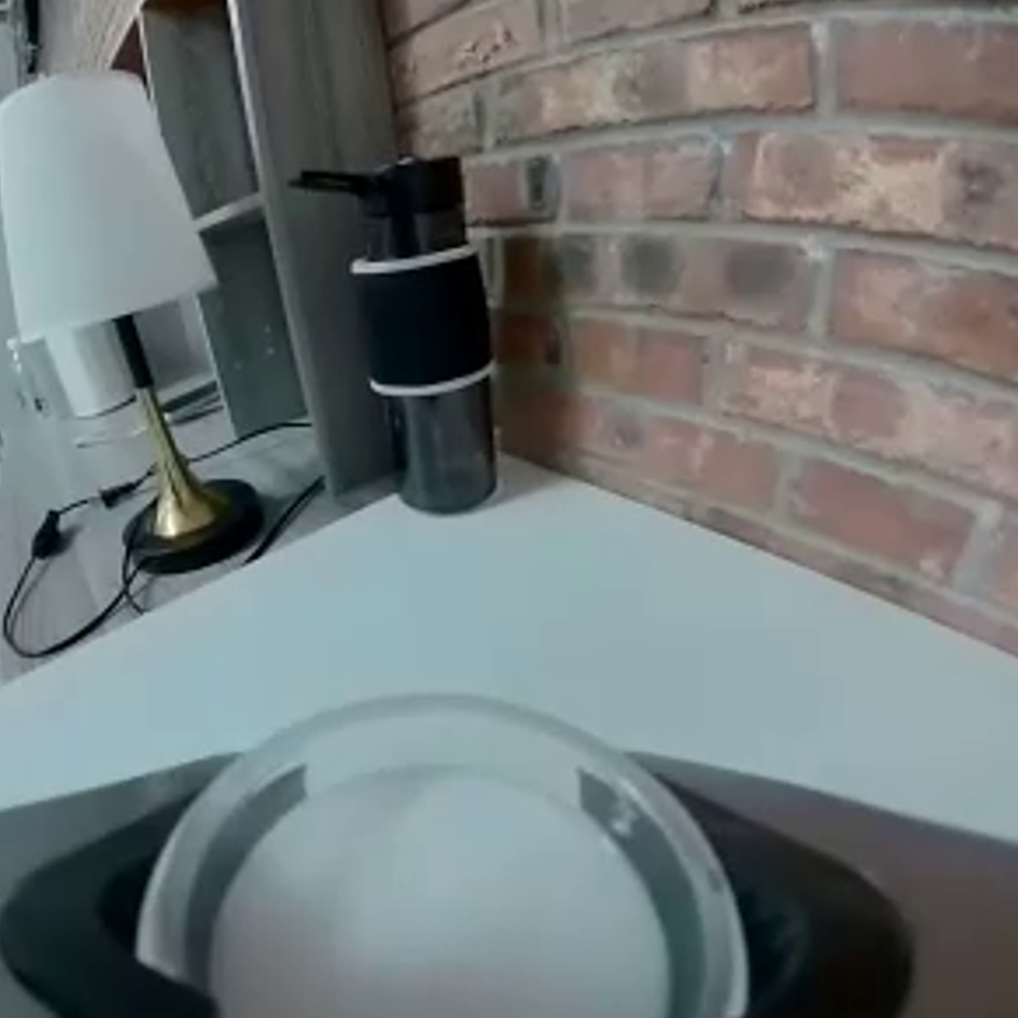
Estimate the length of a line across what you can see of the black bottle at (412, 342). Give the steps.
Physical span ≈ 24.3 cm
Edges: (378, 169), (447, 512)
Apparent span = √((447 - 378)² + (512 - 169)²) = 350 px
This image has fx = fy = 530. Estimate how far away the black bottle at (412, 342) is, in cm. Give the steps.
Depth = focal length × physical span / apparent span = 530 × 24.3 / 350 = 36.8 cm
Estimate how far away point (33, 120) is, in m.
0.255
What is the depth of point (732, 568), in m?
0.310
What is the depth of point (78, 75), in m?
0.253
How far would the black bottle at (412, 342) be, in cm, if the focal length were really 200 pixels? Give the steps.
Depth = focal length × physical span / apparent span = 200 × 24.3 / 350 = 13.9 cm
